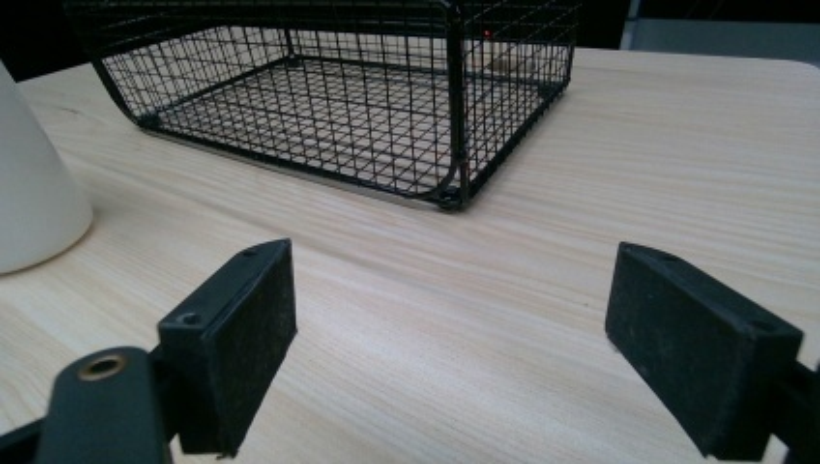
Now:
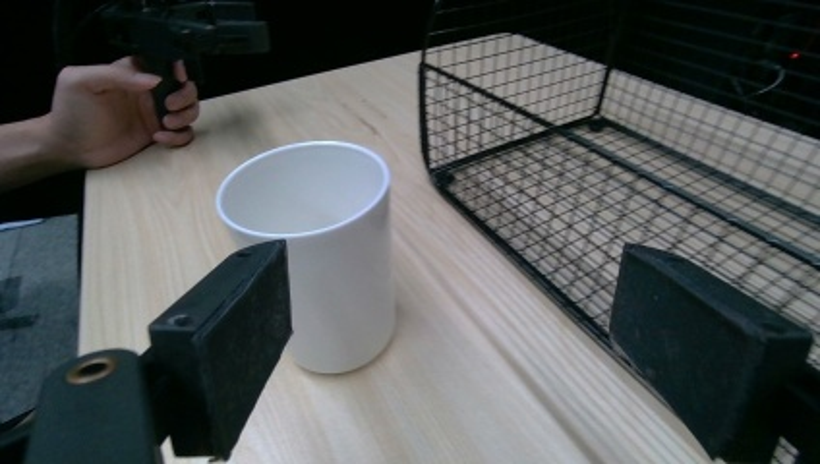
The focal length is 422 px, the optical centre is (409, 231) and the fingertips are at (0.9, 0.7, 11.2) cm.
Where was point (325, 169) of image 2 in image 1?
out of view
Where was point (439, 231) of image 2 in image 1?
[147, 155]
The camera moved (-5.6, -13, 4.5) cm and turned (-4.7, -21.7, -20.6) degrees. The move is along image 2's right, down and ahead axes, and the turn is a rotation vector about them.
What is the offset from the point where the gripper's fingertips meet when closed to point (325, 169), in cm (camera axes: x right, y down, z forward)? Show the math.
Same point in image 1: out of view, so can't triangulate
Depth by eye ≈ 21.3 cm
Right of the camera = (x - centre x) · depth / focal length = (325 - 409) · 21.3 / 422 = -4.2 cm
Down from the camera = (y - centre y) · depth / focal length = (169 - 231) · 21.3 / 422 = -3.1 cm
From the fingertips = (right, down, depth) - fingertips = (-4.2, -3.1, 21.3) - (0.9, 0.7, 11.2) = (-5.1, -3.8, 10.1) cm
If I closed now, would that point be between the fingertips? no
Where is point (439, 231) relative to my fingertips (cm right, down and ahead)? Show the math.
Same point in image 1: (147, 155)
Lens distortion: small
With the camera's turn undone = (147, 155) rotated by (4.7, 21.7, 20.6) degrees = (370, 79)
Disparity in y = 79 - 231 = -152 px
Pixels from centre = 79 - 231 = -152 px
Depth = (focal length · move down - pixels from centre · move ahead) / disparity = (422 · (-13) - (-152) · 4.5) / (-152) = (-5486 - (-684)) / (-152) = -4802 / (-152) = 31.6 cm
Right of the camera = (x - centre x) · depth / focal length = (439 - 409) · 31.6 / 422 = 2.2 cm
Down from the camera = (y - centre y) · depth / focal length = (231 - 231) · 31.6 / 422 = 0.0 cm
From the fingertips = (right, down, depth) - fingertips = (2.2, 0.0, 31.6) - (0.9, 0.7, 11.2) = (1.3, -0.7, 20.4) cm
If I closed now, would that point be between the fingertips? no
